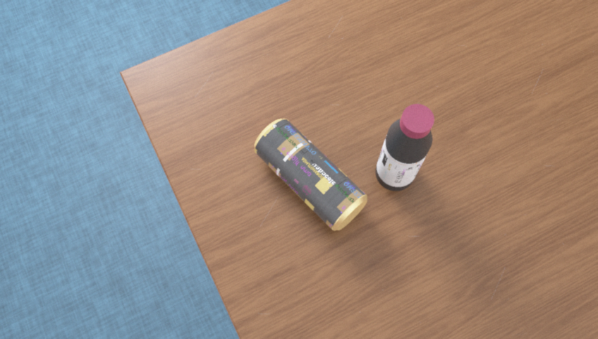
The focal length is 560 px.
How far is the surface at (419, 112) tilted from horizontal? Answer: approximately 0 degrees
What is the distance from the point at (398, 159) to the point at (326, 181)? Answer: approximately 8 cm
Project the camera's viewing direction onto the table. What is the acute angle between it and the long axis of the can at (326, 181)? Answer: approximately 43 degrees
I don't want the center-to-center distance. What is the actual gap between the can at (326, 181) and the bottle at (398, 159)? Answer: approximately 3 cm
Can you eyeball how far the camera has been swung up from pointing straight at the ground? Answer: approximately 21 degrees
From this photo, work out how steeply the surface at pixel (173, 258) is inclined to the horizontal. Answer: approximately 0 degrees
